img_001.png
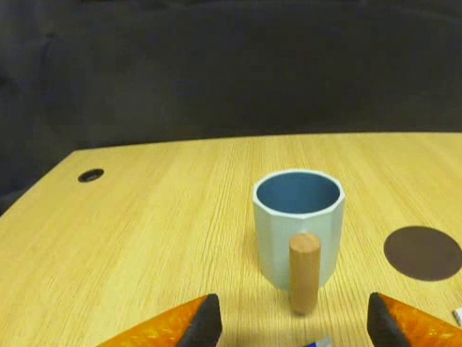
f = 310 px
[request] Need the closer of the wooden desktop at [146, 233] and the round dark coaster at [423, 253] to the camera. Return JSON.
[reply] {"result": "round dark coaster"}
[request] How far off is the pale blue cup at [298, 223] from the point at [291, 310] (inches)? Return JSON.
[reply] {"result_in": 4.0}
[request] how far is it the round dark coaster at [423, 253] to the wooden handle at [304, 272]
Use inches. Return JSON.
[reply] {"result_in": 6.7}
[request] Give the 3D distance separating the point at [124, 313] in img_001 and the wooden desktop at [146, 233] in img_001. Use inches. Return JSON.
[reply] {"result_in": 5.2}
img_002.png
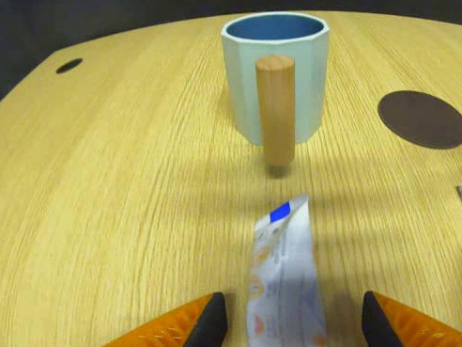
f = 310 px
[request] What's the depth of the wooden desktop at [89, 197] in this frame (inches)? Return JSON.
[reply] {"result_in": 9.7}
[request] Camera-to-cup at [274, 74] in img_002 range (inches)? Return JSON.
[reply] {"result_in": 6.2}
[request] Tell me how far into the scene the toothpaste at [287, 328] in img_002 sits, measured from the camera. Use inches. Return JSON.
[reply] {"result_in": 5.6}
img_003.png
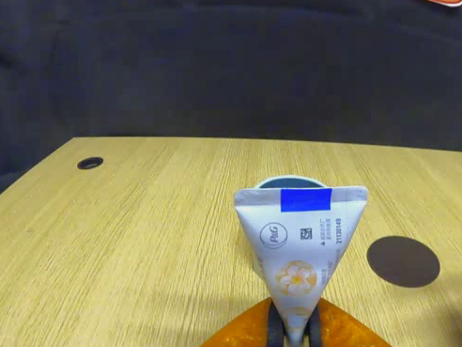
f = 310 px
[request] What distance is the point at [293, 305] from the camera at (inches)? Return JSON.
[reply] {"result_in": 4.3}
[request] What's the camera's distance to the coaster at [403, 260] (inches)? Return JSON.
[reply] {"result_in": 11.7}
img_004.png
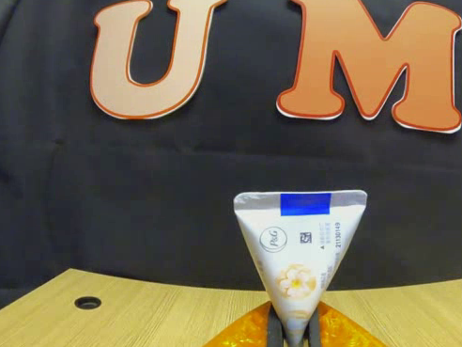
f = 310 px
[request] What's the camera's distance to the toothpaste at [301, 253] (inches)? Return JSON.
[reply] {"result_in": 4.6}
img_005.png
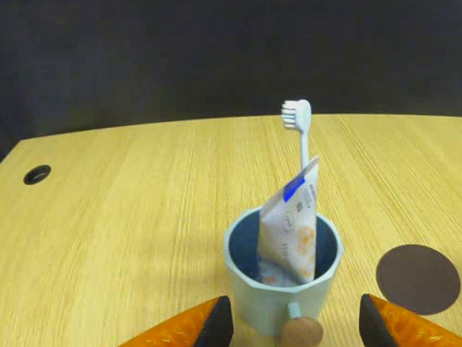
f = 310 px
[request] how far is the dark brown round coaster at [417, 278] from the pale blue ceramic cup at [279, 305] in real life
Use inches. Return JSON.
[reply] {"result_in": 6.7}
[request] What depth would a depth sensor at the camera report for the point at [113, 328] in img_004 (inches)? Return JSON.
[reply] {"result_in": 16.4}
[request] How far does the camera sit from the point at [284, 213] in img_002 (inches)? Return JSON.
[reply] {"result_in": 7.6}
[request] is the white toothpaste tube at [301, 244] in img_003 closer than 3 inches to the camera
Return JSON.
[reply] {"result": false}
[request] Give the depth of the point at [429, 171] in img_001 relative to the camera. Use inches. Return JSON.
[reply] {"result_in": 16.3}
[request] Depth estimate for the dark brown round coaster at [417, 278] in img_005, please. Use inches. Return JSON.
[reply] {"result_in": 9.3}
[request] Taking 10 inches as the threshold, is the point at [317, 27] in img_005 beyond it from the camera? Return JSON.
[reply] {"result": true}
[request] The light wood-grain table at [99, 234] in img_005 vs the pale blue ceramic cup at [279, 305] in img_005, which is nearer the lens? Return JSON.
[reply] {"result": "pale blue ceramic cup"}
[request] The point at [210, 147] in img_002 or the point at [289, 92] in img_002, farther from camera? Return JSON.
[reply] {"result": "point at [210, 147] in img_002"}
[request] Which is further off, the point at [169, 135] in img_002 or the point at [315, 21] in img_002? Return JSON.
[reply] {"result": "point at [169, 135] in img_002"}
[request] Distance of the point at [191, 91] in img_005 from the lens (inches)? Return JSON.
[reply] {"result_in": 19.4}
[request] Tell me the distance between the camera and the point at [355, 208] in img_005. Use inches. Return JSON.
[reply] {"result_in": 12.9}
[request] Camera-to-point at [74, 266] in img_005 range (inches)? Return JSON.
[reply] {"result_in": 11.3}
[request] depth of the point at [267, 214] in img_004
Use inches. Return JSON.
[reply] {"result_in": 4.8}
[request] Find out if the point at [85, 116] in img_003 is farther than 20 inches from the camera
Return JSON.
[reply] {"result": true}
